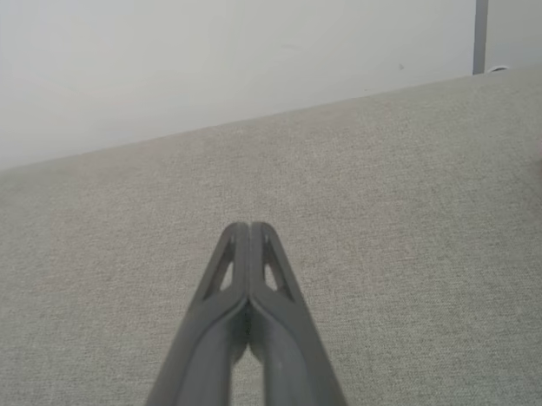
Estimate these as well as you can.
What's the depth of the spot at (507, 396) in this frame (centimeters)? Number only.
20.4

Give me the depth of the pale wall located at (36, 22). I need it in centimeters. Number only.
57.4

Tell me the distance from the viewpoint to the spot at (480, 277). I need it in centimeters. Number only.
25.0

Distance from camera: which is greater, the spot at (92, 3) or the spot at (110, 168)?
spot at (92, 3)

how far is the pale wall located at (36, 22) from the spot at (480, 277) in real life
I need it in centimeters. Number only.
63.0

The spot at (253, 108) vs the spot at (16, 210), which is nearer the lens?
spot at (16, 210)

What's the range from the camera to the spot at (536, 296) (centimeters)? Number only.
23.5

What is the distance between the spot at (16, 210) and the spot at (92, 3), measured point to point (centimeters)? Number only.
32.2

